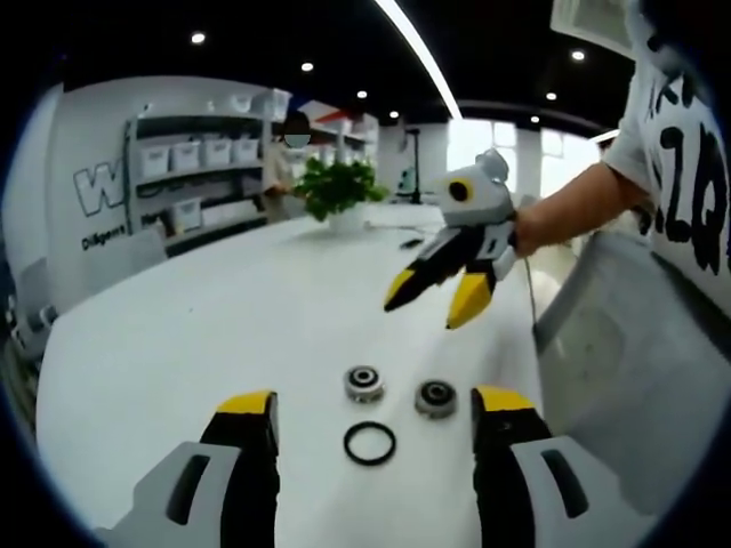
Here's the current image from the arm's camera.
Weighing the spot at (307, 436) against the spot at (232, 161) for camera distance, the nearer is the spot at (307, 436).
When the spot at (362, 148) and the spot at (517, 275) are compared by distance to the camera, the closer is the spot at (517, 275).
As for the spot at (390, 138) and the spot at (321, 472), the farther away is the spot at (390, 138).
